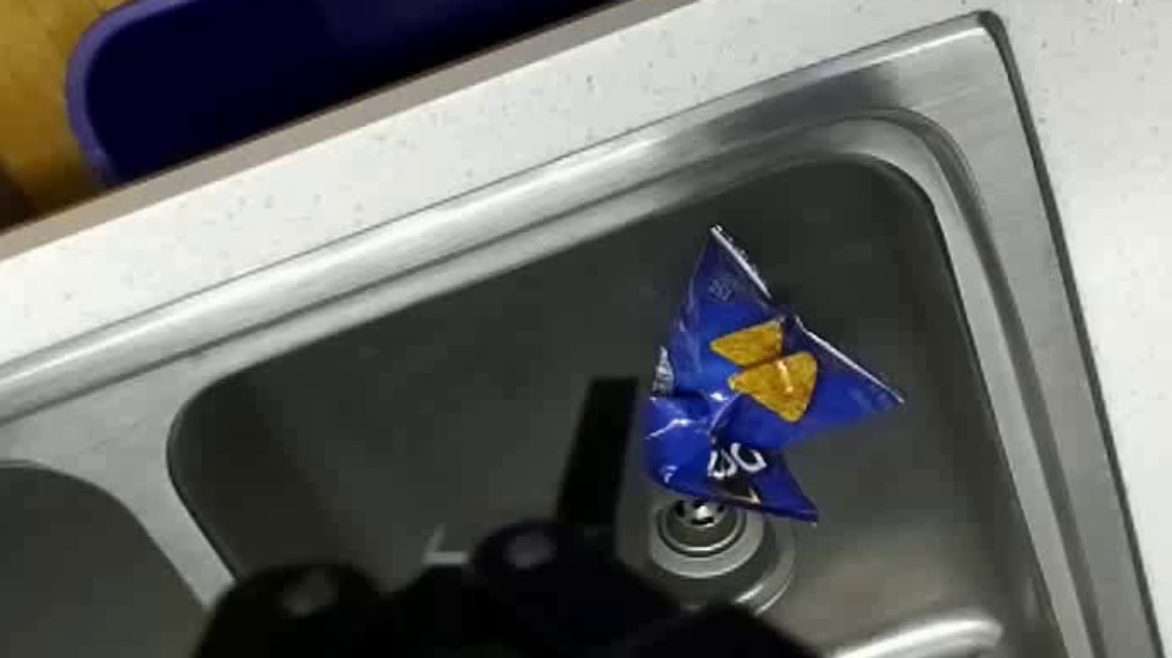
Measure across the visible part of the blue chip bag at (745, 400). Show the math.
Actual size ≈ 11.4 cm
Endpoints: (680, 493), (801, 321)
Size in the image = √((801 − 680)² + (493 − 321)²) = 210 px
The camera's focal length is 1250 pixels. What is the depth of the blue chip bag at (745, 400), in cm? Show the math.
Depth = focal length × actual size / size in the image = 1250 × 11.4 / 210 = 67.9 cm
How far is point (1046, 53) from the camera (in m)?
0.509
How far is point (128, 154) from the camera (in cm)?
86.5
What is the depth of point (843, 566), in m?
0.786
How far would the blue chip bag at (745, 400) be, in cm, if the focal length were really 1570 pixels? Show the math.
Depth = focal length × actual size / size in the image = 1570 × 11.4 / 210 = 85.2 cm
